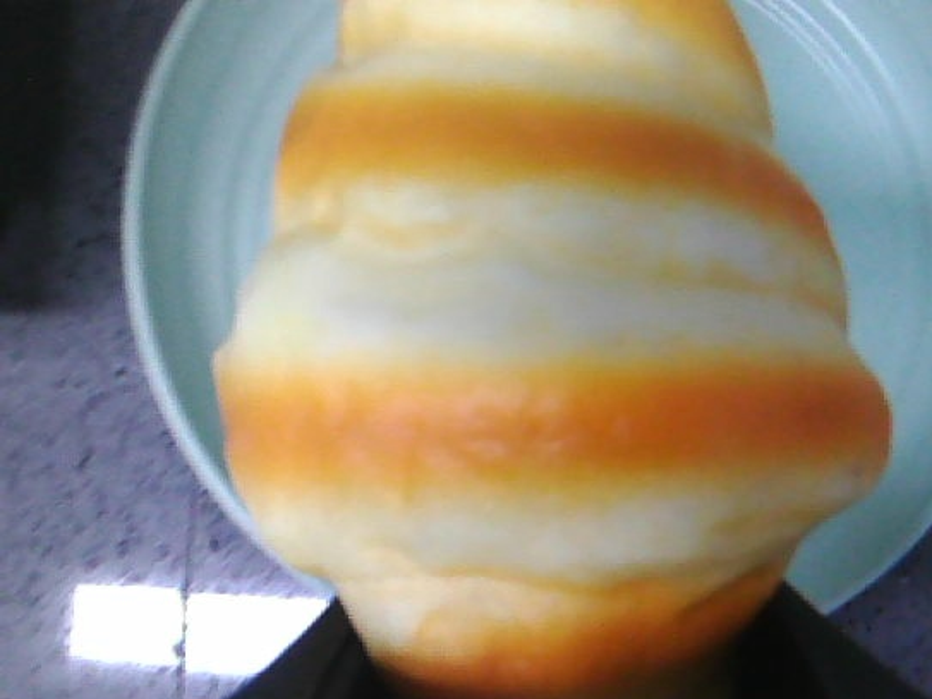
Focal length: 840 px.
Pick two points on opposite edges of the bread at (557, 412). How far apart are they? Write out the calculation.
True size ≈ 7.1 cm
Edge pixels: (223, 412), (888, 412)
Size in pixels = 888 − 223 = 665 px
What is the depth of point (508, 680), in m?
0.083
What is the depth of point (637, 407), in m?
0.077
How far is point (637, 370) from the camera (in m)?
0.077
